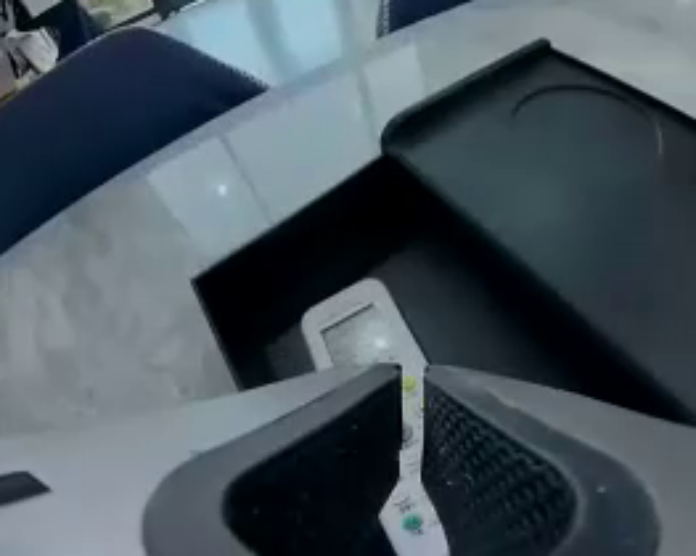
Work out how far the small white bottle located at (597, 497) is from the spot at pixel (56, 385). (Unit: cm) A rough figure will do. No small white bottle in view, so I can't say.
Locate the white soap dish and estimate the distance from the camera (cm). This image doesn't seem to have a white soap dish in it.
